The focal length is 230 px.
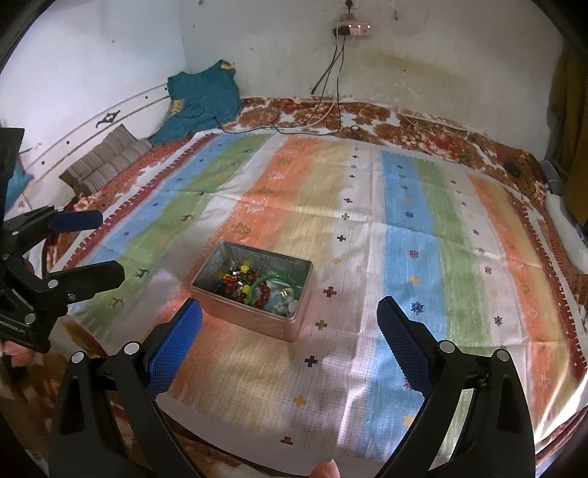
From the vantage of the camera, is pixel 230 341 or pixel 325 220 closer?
pixel 230 341

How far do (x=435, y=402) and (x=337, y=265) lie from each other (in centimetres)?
32.7

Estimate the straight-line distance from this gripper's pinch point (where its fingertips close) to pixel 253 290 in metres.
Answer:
0.206

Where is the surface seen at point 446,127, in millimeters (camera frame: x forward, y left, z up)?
(759, -697, 516)

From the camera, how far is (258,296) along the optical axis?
0.329 m

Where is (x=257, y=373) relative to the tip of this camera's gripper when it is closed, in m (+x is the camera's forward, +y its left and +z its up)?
(0.111, 0.044, -0.126)

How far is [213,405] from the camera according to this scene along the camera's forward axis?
0.664 ft

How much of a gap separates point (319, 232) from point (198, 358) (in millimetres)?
299

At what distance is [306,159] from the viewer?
620 mm

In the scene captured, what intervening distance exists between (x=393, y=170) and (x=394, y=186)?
93mm

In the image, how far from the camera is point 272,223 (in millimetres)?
445

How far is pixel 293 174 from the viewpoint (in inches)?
22.37

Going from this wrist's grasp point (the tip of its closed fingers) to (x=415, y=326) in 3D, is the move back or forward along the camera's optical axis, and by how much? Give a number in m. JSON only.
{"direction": "back", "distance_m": 0.048}

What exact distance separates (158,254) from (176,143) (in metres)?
0.621

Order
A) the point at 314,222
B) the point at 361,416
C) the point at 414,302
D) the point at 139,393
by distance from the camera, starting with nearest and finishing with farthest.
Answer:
the point at 139,393 < the point at 361,416 < the point at 414,302 < the point at 314,222

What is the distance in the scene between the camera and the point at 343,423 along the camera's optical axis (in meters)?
0.191

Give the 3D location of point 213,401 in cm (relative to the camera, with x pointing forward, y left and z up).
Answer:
(20.6, 9.5, -19.1)

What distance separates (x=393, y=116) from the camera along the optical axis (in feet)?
2.671

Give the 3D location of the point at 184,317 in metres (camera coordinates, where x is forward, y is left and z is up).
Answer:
(0.090, 0.049, -0.035)

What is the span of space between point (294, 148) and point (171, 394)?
68.6 centimetres

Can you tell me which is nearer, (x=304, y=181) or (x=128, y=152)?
(x=304, y=181)

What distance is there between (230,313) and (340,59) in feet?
3.601

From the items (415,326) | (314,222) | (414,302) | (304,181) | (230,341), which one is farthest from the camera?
(304,181)

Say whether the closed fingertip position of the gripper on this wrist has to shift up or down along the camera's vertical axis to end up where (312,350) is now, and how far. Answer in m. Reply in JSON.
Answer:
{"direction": "down", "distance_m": 0.106}

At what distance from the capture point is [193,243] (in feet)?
1.309

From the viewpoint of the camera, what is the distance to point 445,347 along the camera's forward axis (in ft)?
0.208

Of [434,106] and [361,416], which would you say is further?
[434,106]
